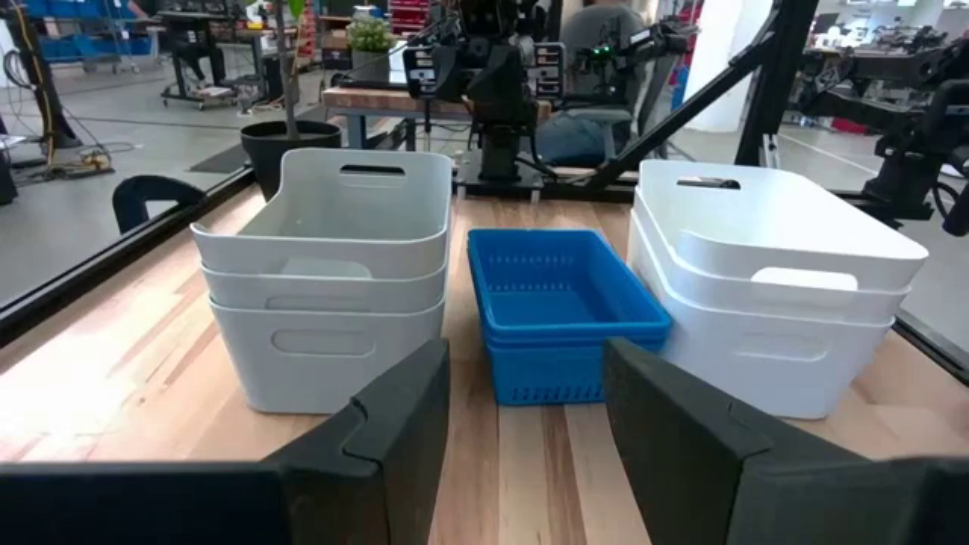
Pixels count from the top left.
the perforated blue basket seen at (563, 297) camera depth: 46 centimeters
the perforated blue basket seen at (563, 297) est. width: 12 centimeters
